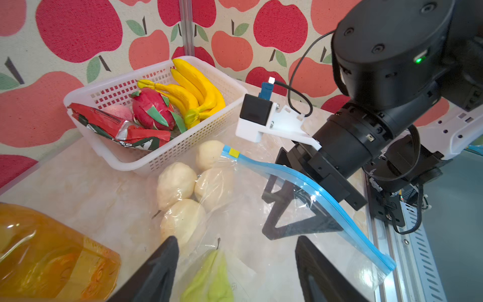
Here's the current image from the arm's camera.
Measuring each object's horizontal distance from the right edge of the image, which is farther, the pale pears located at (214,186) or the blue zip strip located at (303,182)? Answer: The pale pears.
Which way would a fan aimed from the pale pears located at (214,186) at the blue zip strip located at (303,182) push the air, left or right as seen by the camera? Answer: Right.
